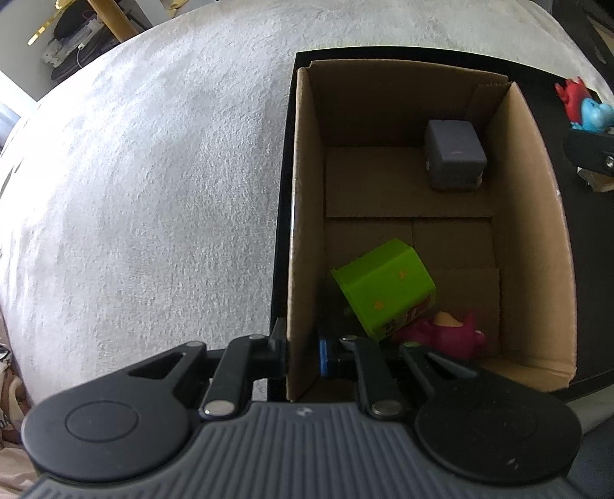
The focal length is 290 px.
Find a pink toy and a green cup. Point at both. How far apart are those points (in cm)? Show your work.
Pink toy: pixel (445, 334), depth ≈ 15.1 cm
Green cup: pixel (384, 288), depth ≈ 14.5 cm
Gap across the image ≈ 5.2 cm
Depth gap = 15.1 − 14.5 = 0.6 cm
Distance = √(gap across the image² + depth gap²) = √(5.2² + 0.6²) = 5.2 cm
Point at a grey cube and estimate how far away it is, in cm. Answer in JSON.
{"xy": [455, 154], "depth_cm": 16.3}
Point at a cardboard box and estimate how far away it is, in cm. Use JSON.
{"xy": [303, 215], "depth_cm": 13.3}
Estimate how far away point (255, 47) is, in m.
0.322
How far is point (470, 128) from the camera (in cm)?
16.6
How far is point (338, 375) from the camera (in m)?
0.097
